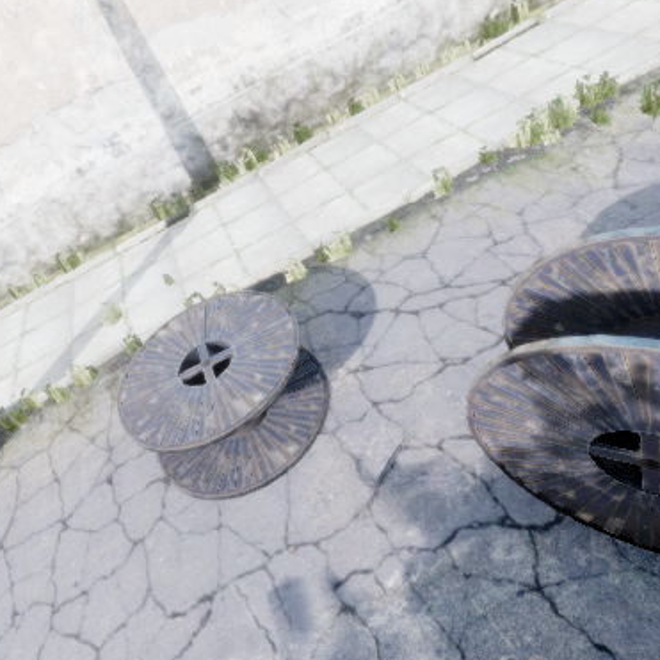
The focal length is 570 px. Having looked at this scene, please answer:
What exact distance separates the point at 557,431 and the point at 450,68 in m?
8.72

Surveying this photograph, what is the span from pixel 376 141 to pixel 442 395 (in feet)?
18.4

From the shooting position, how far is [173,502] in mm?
5843

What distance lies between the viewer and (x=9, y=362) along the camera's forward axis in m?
8.83

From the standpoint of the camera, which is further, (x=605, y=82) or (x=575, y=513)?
(x=605, y=82)

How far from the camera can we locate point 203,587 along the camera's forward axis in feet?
16.7

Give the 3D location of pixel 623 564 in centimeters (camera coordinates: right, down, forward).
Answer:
(195, 157, 428)

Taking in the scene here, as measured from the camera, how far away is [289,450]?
575 centimetres

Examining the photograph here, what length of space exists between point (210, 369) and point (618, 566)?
3.68 m

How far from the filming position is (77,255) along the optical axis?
34.3 ft

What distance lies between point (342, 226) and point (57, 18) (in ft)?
18.7

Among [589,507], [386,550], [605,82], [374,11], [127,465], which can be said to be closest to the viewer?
[589,507]

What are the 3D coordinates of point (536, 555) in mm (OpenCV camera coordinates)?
(1449, 1612, 4483)

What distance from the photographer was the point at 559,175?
24.3 feet

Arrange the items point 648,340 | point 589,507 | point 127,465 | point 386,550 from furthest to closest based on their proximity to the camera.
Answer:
1. point 127,465
2. point 386,550
3. point 589,507
4. point 648,340

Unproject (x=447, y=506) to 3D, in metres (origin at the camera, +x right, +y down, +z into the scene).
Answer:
(0.92, 1.42, 4.94)

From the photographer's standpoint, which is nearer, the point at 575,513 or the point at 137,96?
the point at 575,513

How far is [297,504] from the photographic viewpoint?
538 centimetres

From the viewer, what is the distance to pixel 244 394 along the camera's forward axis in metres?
5.32

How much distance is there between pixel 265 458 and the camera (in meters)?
5.81

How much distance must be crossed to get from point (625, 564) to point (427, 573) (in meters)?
1.32

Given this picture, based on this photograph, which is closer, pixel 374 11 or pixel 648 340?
pixel 648 340

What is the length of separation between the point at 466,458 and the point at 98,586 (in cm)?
367
